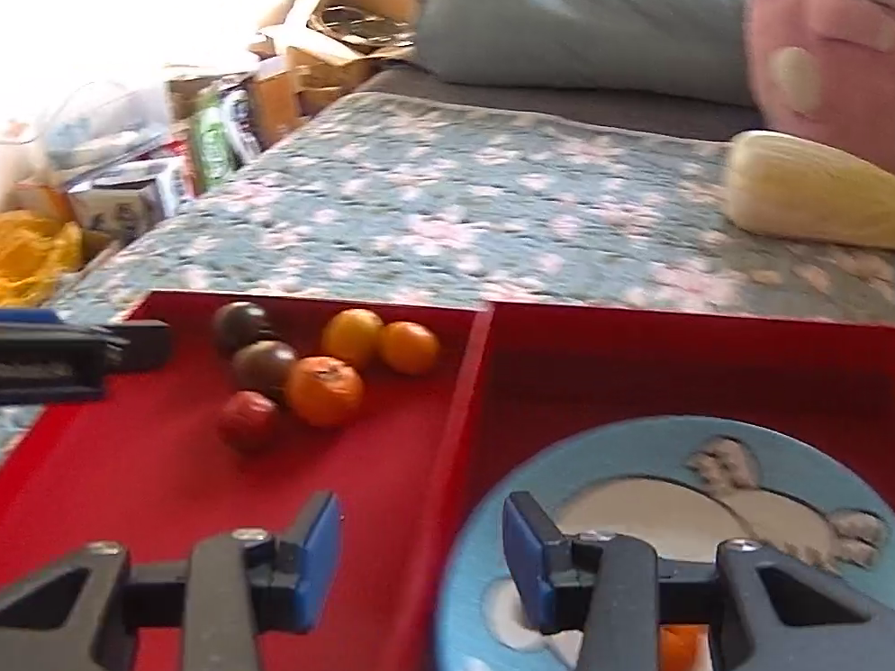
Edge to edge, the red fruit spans 1.3 inches.
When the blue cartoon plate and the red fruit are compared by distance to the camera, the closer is the blue cartoon plate.
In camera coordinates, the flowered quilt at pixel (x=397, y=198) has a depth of 22.9 inches.
